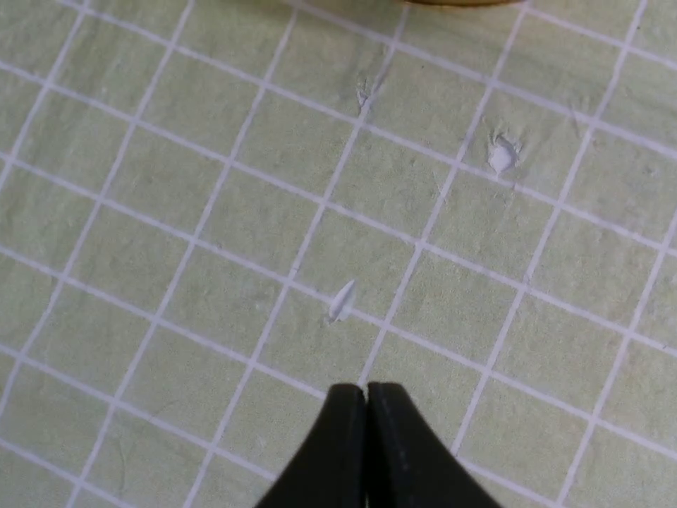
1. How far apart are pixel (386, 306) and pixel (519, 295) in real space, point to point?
approx. 6.0 cm
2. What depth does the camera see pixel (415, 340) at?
approx. 28.8 cm
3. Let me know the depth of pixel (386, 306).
approx. 29.1 cm
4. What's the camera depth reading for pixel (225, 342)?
approx. 29.5 cm
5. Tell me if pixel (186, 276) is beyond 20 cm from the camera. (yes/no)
yes
